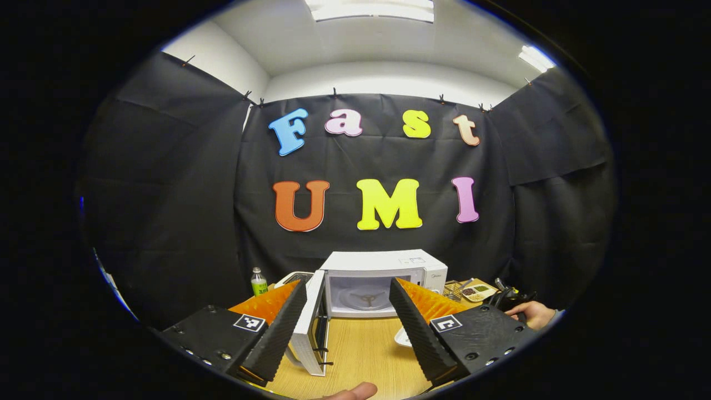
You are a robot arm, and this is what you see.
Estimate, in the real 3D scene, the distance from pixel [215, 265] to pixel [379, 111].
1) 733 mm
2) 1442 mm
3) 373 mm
2
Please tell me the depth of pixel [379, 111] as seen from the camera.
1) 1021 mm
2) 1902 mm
1
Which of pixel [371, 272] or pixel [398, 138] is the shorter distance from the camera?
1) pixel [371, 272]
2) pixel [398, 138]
1
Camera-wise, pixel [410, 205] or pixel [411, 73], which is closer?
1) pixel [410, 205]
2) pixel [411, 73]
1
